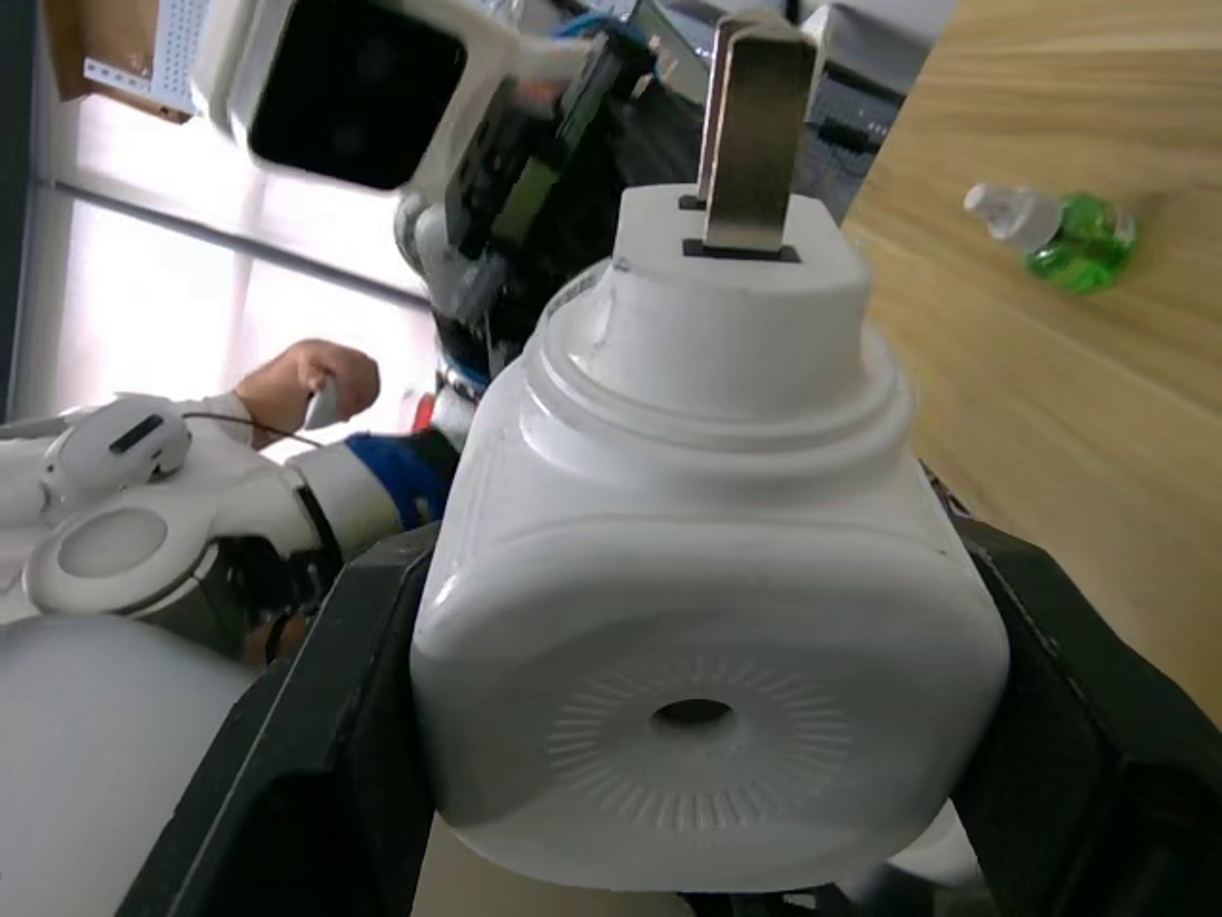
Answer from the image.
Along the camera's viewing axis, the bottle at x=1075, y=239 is 355 millimeters out.
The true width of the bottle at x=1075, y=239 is 37 millimeters.
